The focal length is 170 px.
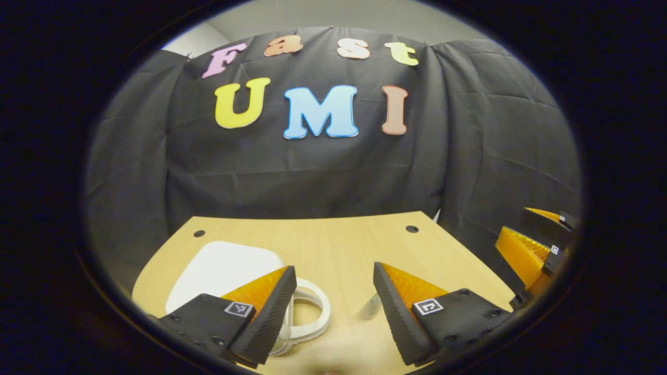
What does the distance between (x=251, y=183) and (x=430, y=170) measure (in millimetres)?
975

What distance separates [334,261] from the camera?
0.400 meters

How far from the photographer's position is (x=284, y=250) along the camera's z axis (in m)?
0.429

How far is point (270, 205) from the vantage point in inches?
33.84

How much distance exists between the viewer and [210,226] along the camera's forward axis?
1.590ft

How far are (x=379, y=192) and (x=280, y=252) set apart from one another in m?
0.657

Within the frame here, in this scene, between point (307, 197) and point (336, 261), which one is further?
point (307, 197)

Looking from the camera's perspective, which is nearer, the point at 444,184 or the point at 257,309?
the point at 257,309

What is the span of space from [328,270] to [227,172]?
30.72 inches

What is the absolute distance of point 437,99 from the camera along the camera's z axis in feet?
2.225

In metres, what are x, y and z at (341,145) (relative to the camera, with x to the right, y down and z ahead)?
(0.036, -0.274, 0.836)

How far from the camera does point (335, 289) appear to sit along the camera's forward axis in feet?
1.009

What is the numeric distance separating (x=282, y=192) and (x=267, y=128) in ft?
1.299

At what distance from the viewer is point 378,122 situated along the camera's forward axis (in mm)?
818

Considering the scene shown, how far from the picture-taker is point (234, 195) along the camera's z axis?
0.813 meters

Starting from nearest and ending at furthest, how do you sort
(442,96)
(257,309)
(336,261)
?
1. (257,309)
2. (336,261)
3. (442,96)

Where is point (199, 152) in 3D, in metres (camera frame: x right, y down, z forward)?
(-0.801, -0.258, 0.720)

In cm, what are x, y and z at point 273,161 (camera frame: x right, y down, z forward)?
(-31.4, -17.7, 80.7)

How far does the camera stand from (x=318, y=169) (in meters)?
0.852

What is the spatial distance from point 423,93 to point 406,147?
0.411 m

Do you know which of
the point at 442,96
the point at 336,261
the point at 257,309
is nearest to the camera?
the point at 257,309

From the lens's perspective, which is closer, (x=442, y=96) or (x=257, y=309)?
(x=257, y=309)

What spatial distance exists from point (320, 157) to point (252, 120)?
0.431 meters
